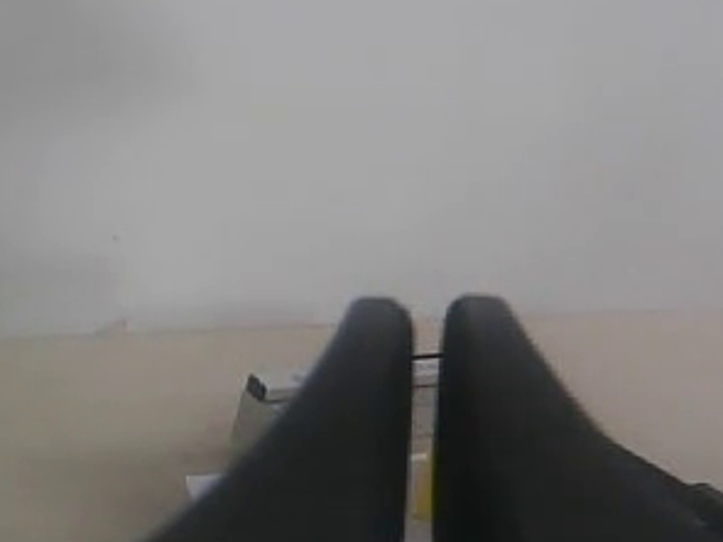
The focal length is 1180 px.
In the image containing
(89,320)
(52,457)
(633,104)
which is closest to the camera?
(52,457)

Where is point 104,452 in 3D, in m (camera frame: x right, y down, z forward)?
(-0.136, 0.095, 0.662)

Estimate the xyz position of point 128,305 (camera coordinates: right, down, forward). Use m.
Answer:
(-0.151, 0.021, 0.790)

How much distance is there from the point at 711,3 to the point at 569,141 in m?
0.170

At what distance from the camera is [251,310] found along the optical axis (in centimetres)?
84.4

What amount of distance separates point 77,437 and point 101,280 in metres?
0.131

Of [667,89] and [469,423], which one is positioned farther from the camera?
[667,89]

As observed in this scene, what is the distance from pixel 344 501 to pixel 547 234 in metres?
0.906

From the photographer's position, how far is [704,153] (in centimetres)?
102.7

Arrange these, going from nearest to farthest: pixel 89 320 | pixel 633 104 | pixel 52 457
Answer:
pixel 52 457 < pixel 89 320 < pixel 633 104

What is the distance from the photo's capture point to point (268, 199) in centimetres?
80.9

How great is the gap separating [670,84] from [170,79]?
0.448 meters

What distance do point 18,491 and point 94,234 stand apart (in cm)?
18.9

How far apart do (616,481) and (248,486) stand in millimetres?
25

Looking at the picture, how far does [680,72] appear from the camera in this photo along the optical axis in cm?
96.4

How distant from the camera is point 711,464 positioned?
82.4cm

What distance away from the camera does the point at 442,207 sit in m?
0.894

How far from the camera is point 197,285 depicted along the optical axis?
2.661ft

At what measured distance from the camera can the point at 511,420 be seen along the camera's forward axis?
9.1 cm

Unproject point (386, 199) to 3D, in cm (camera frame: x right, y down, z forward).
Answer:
(1.8, -5.2, 86.3)

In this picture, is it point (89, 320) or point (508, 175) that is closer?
point (89, 320)

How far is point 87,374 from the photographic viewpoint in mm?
734

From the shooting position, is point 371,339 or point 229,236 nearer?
point 371,339
